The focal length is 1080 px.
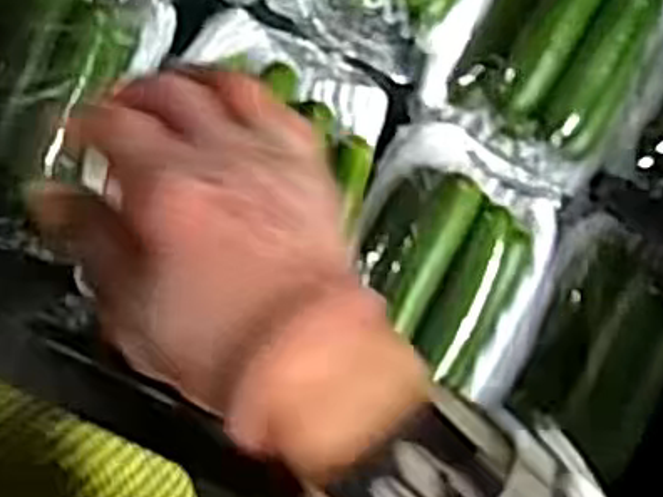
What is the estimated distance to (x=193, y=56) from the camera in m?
0.588

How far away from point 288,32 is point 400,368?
0.314 meters

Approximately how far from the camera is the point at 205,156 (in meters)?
0.365

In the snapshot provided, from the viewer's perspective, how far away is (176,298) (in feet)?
1.129

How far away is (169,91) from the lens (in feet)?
1.259

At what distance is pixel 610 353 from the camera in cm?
60.6

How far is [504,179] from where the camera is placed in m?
0.622

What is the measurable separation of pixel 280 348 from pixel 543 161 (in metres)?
0.326

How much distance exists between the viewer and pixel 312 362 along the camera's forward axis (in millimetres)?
347

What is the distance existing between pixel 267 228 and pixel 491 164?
28.7 centimetres

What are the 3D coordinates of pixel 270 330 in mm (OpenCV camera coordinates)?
(-19, 26, 347)

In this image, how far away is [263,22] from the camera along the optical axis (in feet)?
2.014

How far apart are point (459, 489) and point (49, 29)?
1.136 ft

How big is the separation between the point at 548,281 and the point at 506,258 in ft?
0.115

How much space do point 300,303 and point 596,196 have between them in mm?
347

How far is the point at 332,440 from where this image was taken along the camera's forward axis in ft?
1.124

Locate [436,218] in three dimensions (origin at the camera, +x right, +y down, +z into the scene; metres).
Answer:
(0.056, -0.016, 0.576)

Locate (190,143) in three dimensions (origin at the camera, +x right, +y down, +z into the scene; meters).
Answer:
(-0.048, -0.037, 0.373)
